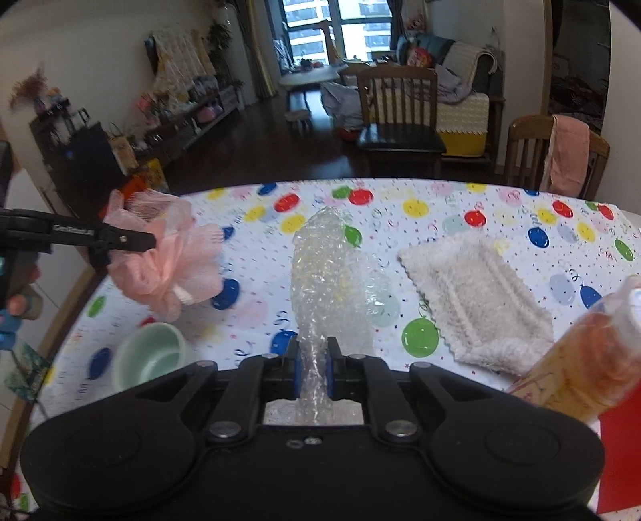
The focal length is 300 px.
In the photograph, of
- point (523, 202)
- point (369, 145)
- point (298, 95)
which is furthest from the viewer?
point (298, 95)

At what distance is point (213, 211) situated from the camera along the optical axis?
524mm

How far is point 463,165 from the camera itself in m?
1.656

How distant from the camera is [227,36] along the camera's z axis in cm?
297.3

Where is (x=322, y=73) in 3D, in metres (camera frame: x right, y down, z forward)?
(0.078, -2.162, 2.739)

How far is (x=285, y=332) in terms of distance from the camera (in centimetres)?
32.0

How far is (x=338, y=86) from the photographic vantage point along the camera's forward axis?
77.15 inches

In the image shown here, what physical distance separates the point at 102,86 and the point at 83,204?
1167 millimetres

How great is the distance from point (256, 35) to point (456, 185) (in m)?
4.374

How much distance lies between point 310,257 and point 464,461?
0.483 ft

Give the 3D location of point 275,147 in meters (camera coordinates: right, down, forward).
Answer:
(-0.360, -1.102, 2.482)

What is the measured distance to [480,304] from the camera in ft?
0.965

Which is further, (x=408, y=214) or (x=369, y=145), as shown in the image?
(x=369, y=145)

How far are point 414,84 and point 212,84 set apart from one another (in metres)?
2.911

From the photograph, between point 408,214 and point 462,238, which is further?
point 408,214

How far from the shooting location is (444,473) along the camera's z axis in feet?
0.136

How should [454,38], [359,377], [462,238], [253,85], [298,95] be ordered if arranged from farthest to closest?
[253,85], [298,95], [454,38], [462,238], [359,377]

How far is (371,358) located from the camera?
0.362 ft

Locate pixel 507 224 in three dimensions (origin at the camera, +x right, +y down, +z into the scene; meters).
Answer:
(0.287, -0.071, 0.377)

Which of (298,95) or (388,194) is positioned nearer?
(388,194)

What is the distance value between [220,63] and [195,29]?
642 mm

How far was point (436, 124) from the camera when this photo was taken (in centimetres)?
138.7

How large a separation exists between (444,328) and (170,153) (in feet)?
9.455
